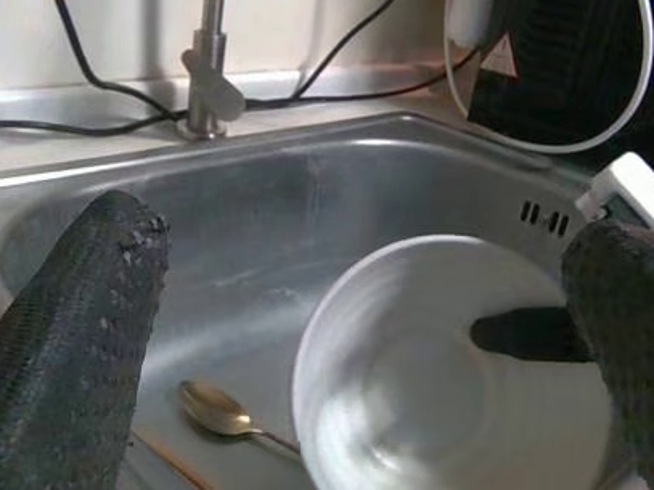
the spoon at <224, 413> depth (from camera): 19.2 inches
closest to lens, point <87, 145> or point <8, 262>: Point <8, 262>
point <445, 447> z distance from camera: 13.6 inches
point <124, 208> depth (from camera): 3.6 inches
